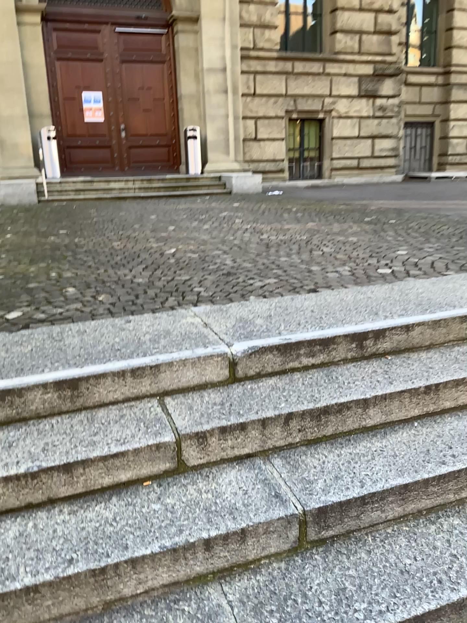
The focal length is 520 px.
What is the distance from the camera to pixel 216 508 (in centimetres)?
165

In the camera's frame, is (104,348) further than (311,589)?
Yes

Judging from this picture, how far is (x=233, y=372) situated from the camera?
2211 mm

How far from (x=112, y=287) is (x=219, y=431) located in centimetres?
174

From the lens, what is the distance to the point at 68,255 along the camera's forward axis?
4.38 meters

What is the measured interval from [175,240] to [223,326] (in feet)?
8.35

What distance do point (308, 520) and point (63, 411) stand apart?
0.98 metres

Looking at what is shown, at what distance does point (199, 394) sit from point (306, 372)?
483mm

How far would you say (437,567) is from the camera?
1.58m

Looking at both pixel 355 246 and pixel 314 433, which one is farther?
pixel 355 246

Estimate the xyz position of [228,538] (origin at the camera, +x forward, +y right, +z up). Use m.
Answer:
(1.56, -0.01, -0.70)

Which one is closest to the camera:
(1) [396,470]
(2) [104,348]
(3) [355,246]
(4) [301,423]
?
(1) [396,470]

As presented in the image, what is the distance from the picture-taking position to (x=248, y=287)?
3246 mm

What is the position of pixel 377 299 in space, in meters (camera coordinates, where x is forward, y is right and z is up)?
(2.88, 0.80, 0.03)

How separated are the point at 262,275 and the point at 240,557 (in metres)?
2.19

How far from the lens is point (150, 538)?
5.02 ft

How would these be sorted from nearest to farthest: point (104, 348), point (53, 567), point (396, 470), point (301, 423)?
point (53, 567), point (396, 470), point (301, 423), point (104, 348)

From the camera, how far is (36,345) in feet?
7.60

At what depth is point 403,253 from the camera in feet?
13.3

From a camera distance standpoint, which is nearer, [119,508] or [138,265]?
[119,508]

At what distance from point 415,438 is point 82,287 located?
7.42 feet

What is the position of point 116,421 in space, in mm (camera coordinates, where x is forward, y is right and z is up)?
(1915, -428, -430)

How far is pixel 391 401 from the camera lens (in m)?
2.11
